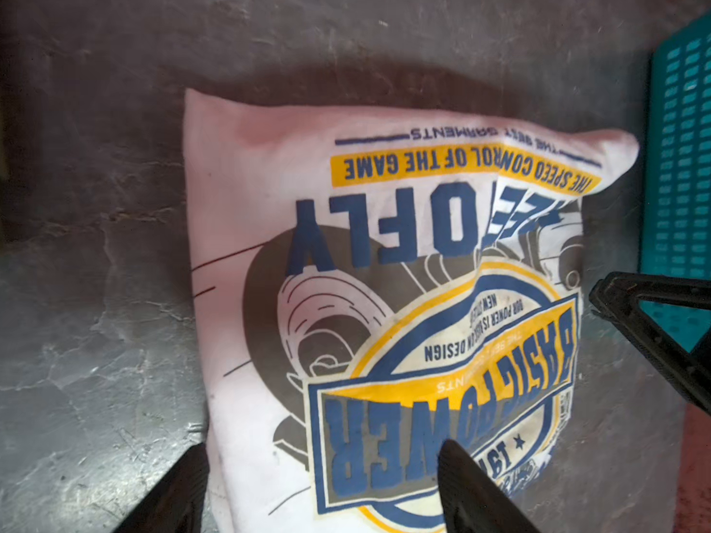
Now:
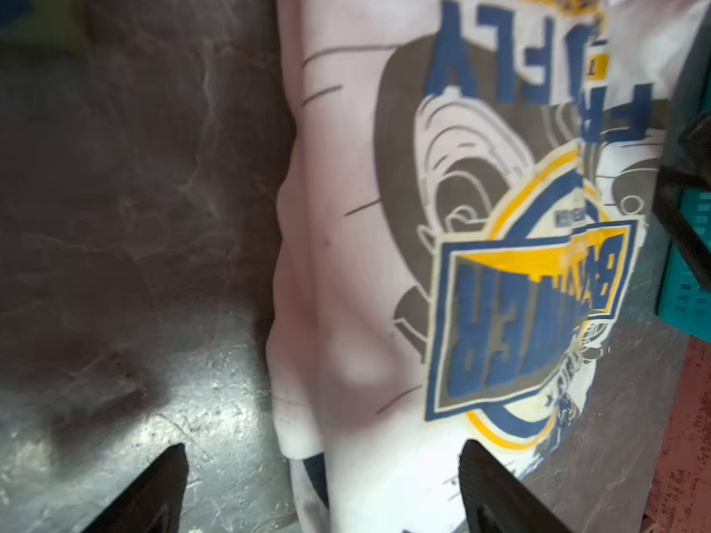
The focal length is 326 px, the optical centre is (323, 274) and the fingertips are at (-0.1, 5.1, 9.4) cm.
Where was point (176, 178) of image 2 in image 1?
[88, 320]
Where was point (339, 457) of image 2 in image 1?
out of view
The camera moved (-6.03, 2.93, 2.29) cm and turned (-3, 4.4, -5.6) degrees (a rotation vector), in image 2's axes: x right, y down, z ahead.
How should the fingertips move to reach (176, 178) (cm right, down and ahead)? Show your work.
In image 1: (88, 320)
Lens distortion: small
With the camera's turn undone = (88, 320) rotated by (3, -4.4, 5.6) degrees = (46, 279)
Parallax in x = 46 − 176 = -130 px
Pixels from centre = 46 − 323 = -277 px
Depth = (focal length × move right − pixels from centre × move ahead) ÷ parallax = (326 × (-6.03) − (-277) × 2.29) ÷ (-130) = (-1965.78 − (-634.33)) ÷ (-130) = -1331.45 ÷ (-130) = 10.2 cm
Right of the camera ≈ -4.7 cm
Down from the camera ≈ -2.8 cm
Offset = (right, down, depth) − fingertips = (-4.7, -2.8, 10.2) − (-0.1, 5.1, 9.4) = (-4.6, -7.9, 0.8) cm
Between the fingers? no
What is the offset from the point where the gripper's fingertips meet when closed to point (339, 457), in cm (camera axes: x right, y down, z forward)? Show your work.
In image 1: out of view, so can't triangulate
Depth by eye ≈ 10.5 cm
Right of the camera ≈ 0.5 cm
Down from the camera ≈ 5.5 cm
Offset = (right, down, depth) − fingertips = (0.5, 5.5, 10.5) − (-0.1, 5.1, 9.4) = (0.6, 0.4, 1.1) cm
Between the fingers? maybe
